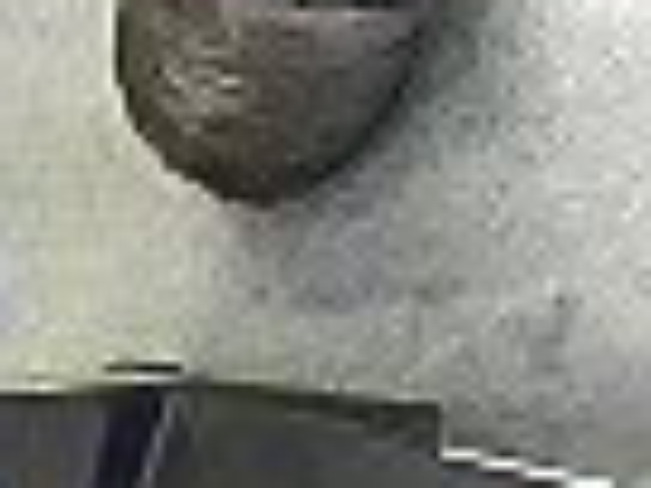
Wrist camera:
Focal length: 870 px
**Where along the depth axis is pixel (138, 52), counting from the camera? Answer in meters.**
0.716 m.

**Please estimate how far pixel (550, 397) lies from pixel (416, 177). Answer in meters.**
roughly 0.246 m

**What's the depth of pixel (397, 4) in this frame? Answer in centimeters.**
That's 66.2 cm.

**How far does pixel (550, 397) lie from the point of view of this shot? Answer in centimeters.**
The camera is 69.4 cm from pixel (550, 397).

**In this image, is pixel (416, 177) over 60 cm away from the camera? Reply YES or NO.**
YES

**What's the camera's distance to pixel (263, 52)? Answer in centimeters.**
Estimated at 65.7 cm.

